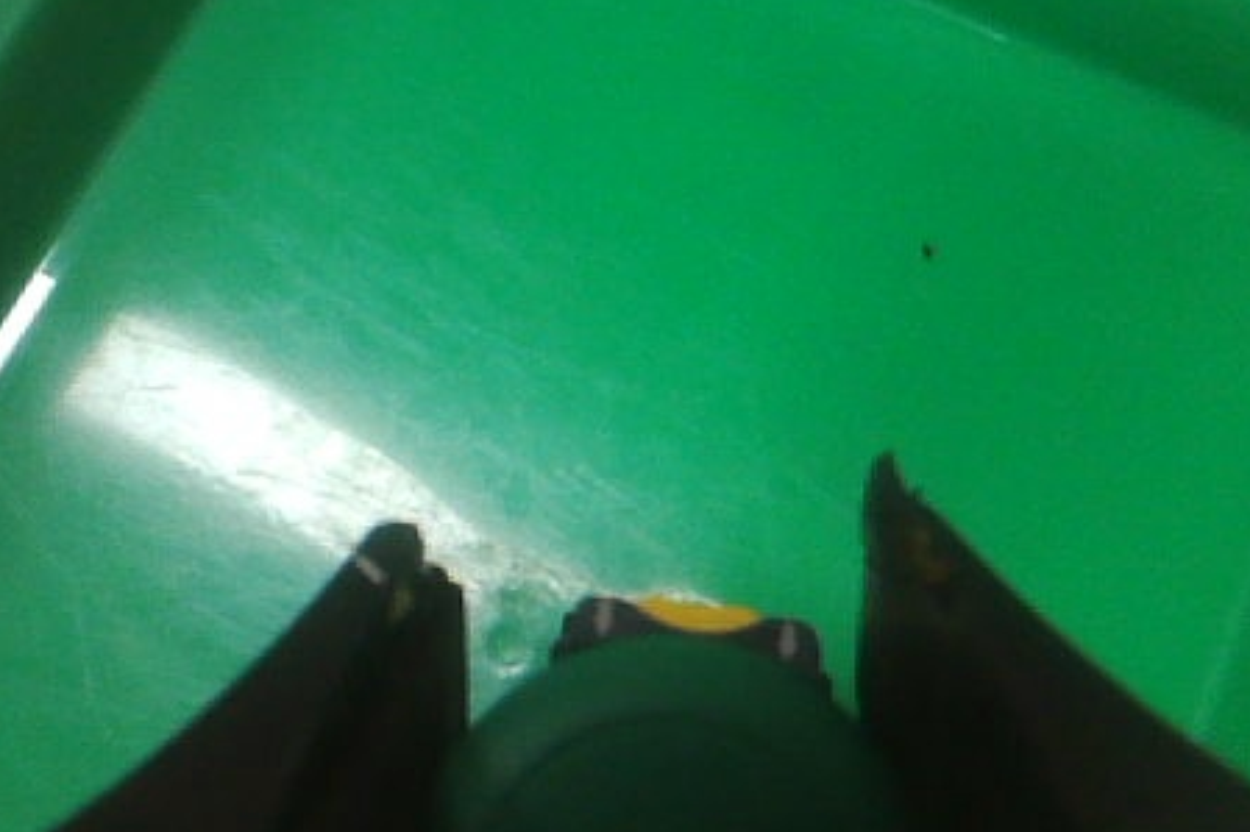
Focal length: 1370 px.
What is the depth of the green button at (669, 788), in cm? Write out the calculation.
Physical size ≈ 3.1 cm
Edges: (446, 788), (895, 788)
Apparent size = 895 − 446 = 449 px
Depth = focal length × physical size / apparent size = 1370 × 3.1 / 449 = 9.5 cm
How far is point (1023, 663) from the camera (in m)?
0.086
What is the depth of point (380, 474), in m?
0.240
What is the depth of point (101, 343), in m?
0.244
